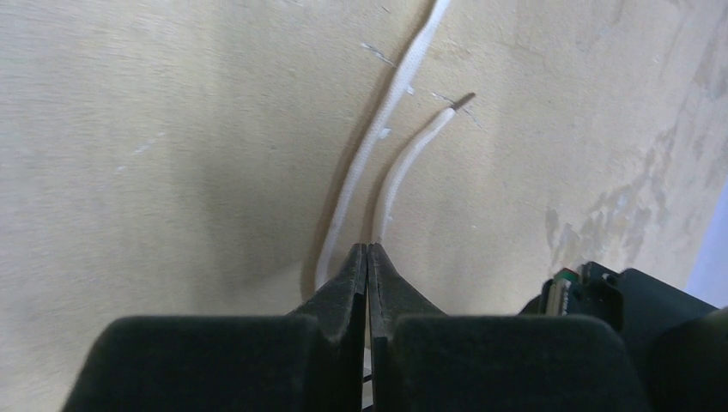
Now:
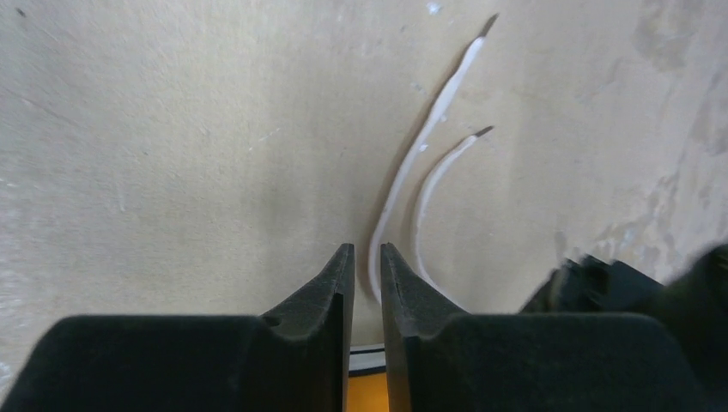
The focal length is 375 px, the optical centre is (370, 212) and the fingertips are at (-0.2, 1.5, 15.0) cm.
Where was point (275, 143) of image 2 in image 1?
[161, 155]
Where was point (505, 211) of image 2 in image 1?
[489, 197]
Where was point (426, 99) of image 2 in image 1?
[384, 66]
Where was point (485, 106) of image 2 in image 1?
[464, 67]
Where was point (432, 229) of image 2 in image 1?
[401, 233]
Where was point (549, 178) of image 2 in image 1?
[541, 150]
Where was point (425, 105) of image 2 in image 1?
[383, 73]
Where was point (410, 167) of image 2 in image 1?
[367, 162]
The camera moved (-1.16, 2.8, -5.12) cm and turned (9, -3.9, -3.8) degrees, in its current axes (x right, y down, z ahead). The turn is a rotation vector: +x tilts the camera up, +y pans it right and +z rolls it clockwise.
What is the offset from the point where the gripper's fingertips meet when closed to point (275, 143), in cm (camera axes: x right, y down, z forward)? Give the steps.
Match in image 1: (161, 155)
Lens distortion: small
Without the rotation = (161, 155) rotated by (-9, 3.9, 3.8) degrees = (198, 203)
Disparity in x = 198 - 275 = -77 px
Pixels from centre = 198 - 370 = -172 px
Depth = (focal length * move right - pixels from centre * move ahead) / disparity = (375 * (-1.16) - (-172) * (-5.12)) / (-77) = (-435 - 880.64) / (-77) = -1315.64 / (-77) = 17.1 cm
Right of the camera = (x - centre x) * depth / focal length = (275 - 370) * 17.1 / 375 = -4.3 cm
Down from the camera = (y - centre y) * depth / focal length = (143 - 212) * 17.1 / 375 = -3.1 cm
From the fingertips = (right, down, depth) - fingertips = (-4.3, -3.1, 17.1) - (-0.2, 1.5, 15.0) = (-4.1, -4.6, 2.1) cm
Between the fingers? no
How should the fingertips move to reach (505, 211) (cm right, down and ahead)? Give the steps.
Match in image 1: (489, 197)
Lens distortion: small
Without the rotation = (489, 197) rotated by (-9, 3.9, 3.8) degrees = (518, 266)
Disparity in y = 266 - 211 = 55 px
Pixels from centre = 266 - 212 = 54 px
Depth = (focal length * move down - pixels from centre * move ahead) / disparity = (375 * 2.8 - 54 * (-5.12)) / 55 = (1050 - (-276.48)) / 55 = 1326.48 / 55 = 24.1 cm
Right of the camera = (x - centre x) * depth / focal length = (505 - 370) * 24.1 / 375 = 8.7 cm
Down from the camera = (y - centre y) * depth / focal length = (211 - 212) * 24.1 / 375 = -0.1 cm
From the fingertips = (right, down, depth) - fingertips = (8.7, -0.1, 24.1) - (-0.2, 1.5, 15.0) = (8.9, -1.6, 9.1) cm
Between the fingers? no
